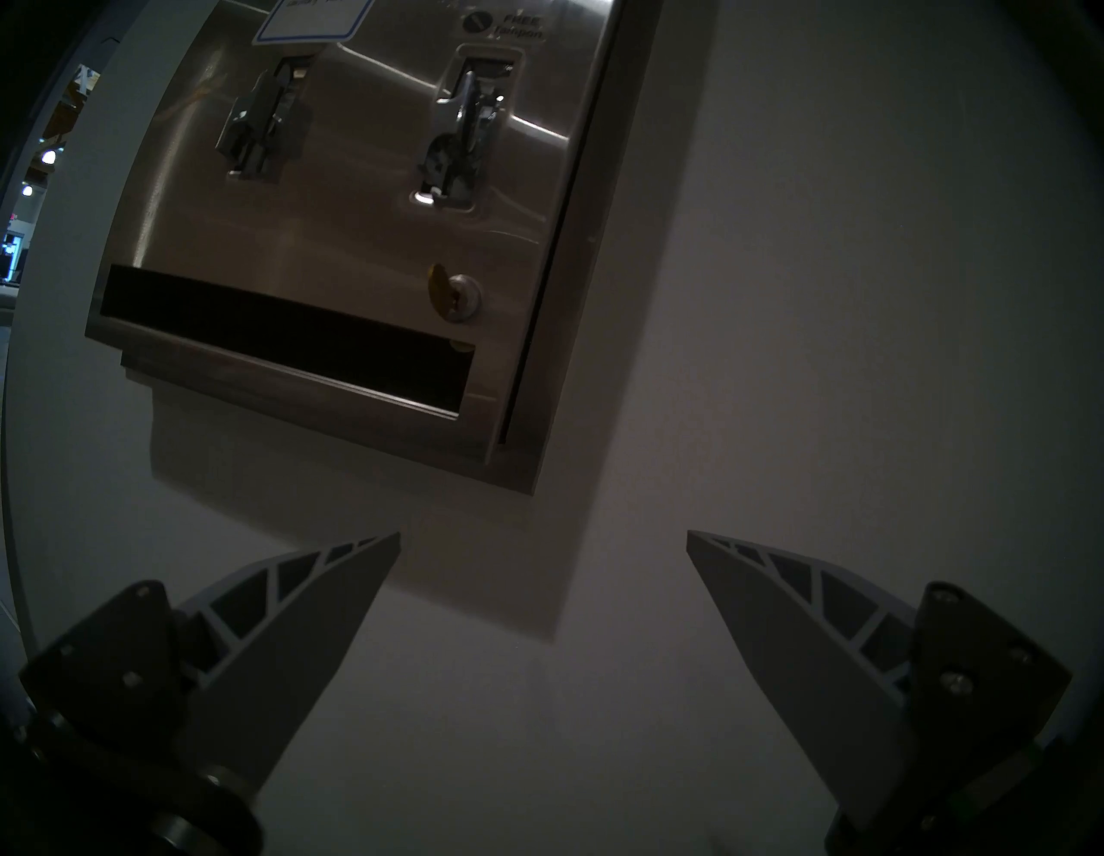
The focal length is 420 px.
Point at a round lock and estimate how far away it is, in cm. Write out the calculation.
Location: (460, 297)
Edges: (427, 286), (480, 308)
Apparent span = sqrt((480 - 427)^2 + (308 - 286)^2) = 57 px
True span: about 2.7 cm
Depth = focal length * true span / apparent span = 420 * 2.7 / 57 = 19.9 cm
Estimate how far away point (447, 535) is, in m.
0.26
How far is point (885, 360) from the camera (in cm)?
23.6
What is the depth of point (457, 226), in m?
0.20
